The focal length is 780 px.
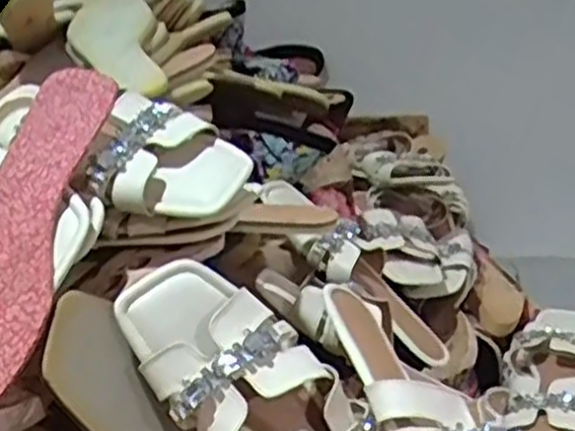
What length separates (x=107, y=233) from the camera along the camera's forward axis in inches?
22.09

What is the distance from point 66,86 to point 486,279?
653 mm

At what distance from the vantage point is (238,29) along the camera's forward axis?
1.10 meters

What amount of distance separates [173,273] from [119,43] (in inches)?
12.64

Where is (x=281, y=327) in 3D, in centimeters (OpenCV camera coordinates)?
(-0.4, 7.5, 51.9)

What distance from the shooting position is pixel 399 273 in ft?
2.90

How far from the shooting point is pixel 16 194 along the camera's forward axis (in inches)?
20.32

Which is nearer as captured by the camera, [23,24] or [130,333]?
[130,333]

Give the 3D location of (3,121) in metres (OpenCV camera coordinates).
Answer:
(-0.225, -0.074, 0.631)

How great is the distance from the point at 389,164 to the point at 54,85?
0.53m

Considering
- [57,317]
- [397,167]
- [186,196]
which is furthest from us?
[397,167]

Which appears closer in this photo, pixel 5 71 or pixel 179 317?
pixel 179 317

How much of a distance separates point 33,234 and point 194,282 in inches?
4.19

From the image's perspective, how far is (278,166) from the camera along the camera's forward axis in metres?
0.86

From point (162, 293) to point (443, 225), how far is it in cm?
61.0

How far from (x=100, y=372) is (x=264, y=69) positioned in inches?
27.01

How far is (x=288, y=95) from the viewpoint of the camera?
0.96m

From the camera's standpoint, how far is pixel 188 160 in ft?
1.87

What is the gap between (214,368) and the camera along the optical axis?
48.3cm

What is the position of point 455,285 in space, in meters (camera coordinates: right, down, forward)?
(0.205, 0.086, 0.951)

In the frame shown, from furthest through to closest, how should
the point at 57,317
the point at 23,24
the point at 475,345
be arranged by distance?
1. the point at 475,345
2. the point at 23,24
3. the point at 57,317

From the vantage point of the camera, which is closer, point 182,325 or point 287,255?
point 182,325

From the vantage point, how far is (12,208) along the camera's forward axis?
0.51 metres
